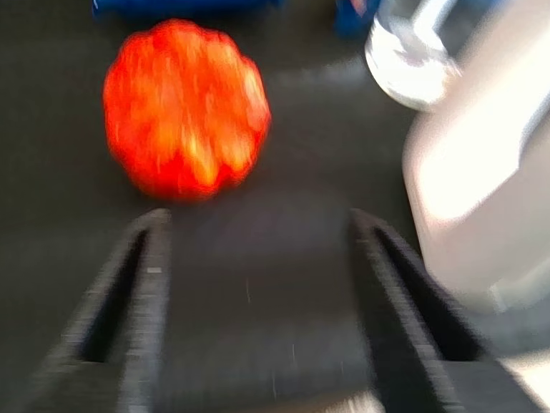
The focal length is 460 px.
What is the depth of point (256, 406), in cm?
21.4
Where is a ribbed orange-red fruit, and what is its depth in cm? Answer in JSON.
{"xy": [187, 116], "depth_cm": 21.6}
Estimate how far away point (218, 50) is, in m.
0.223
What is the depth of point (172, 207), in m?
0.252
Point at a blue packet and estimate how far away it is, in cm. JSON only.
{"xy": [352, 7], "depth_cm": 29.6}
